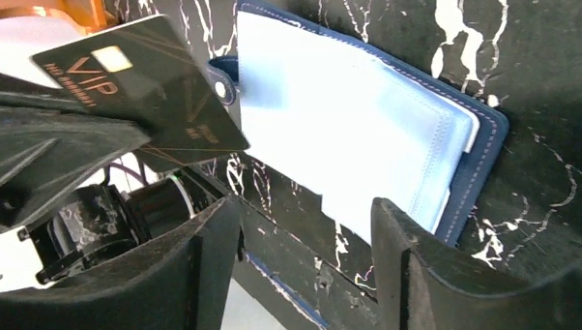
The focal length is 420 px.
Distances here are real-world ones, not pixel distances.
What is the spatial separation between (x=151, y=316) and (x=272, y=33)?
165 mm

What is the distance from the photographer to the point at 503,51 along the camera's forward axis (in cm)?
13.9

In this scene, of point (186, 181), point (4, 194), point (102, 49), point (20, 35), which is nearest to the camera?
point (102, 49)

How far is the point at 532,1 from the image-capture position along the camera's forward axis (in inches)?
4.96

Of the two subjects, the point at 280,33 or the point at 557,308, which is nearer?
the point at 557,308

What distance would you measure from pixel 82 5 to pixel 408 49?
450 mm

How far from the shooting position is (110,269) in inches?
3.39

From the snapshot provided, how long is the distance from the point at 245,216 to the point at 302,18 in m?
0.223

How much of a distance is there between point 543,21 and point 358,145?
0.097 m

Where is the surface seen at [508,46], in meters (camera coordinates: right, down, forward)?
(0.075, -0.041, 0.137)

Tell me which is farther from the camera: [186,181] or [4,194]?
[186,181]

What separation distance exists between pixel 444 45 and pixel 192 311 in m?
0.129

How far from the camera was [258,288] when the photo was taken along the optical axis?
0.419 metres

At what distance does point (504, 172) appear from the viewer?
0.156m

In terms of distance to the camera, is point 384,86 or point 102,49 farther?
point 384,86

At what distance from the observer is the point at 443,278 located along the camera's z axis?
2.90 inches

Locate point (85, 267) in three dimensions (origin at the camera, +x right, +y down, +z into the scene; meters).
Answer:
(-0.178, 0.089, 0.379)

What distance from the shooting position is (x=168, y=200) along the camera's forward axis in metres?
0.444

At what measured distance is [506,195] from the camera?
159mm

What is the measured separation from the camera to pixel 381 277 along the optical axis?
0.120 m

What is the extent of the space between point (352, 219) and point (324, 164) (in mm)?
34

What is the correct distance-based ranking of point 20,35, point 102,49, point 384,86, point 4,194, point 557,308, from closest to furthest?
point 557,308, point 102,49, point 384,86, point 4,194, point 20,35

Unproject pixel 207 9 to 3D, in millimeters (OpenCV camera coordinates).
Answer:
(-59, -111, 300)
